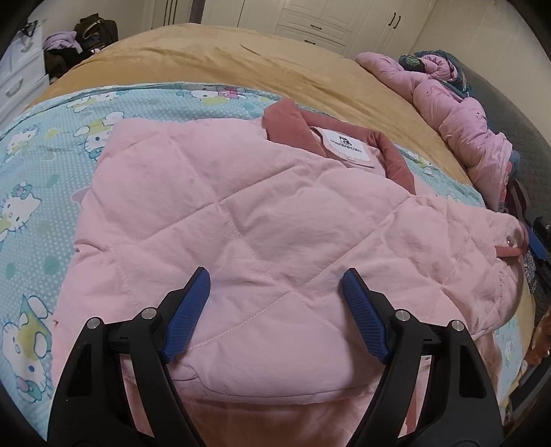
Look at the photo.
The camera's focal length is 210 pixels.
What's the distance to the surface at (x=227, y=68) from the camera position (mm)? The surface at (x=227, y=68) is at a depth of 383 mm.
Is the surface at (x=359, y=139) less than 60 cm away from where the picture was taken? Yep.
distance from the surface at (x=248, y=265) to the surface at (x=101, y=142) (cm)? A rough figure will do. A string stretched from the surface at (x=248, y=265) to the surface at (x=101, y=142) would measure 26 cm.
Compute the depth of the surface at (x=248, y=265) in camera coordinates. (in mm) Measured from the camera, the surface at (x=248, y=265) is 103 mm away.
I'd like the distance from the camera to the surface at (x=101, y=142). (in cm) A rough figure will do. The range from the camera to the surface at (x=101, y=142) is 19 cm.
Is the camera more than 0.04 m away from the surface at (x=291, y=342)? Yep.
